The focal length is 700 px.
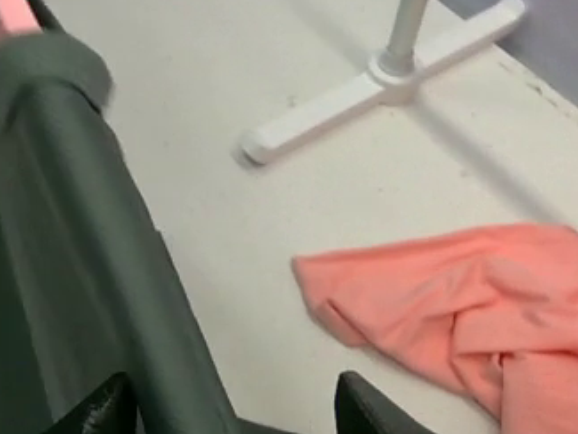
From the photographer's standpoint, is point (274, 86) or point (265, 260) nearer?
point (265, 260)

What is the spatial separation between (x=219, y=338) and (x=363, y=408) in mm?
430

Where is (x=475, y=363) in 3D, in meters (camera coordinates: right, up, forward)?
(0.137, -0.109, 0.516)

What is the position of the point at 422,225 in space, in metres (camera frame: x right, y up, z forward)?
(0.117, -0.008, 0.628)

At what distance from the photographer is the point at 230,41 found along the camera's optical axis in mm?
771

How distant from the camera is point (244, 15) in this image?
80.2cm

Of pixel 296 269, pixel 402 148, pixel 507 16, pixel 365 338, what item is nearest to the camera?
pixel 365 338

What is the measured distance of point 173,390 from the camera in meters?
0.129

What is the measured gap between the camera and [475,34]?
769mm

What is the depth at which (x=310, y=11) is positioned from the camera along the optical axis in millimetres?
813

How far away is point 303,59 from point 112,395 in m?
0.664

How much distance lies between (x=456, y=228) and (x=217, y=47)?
323 mm

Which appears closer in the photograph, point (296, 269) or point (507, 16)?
point (296, 269)

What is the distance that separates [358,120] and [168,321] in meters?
0.591

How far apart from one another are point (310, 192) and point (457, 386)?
0.721ft

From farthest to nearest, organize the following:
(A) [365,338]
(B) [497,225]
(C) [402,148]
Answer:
(C) [402,148] > (B) [497,225] > (A) [365,338]

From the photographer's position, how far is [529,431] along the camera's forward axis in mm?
478

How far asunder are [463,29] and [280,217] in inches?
12.34

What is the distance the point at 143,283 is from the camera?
0.135 m

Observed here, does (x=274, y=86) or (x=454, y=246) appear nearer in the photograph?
(x=454, y=246)

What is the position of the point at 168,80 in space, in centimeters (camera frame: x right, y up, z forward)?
(-12.4, 13.8, 72.6)

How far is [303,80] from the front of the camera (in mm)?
737

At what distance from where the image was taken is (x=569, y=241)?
0.596 m
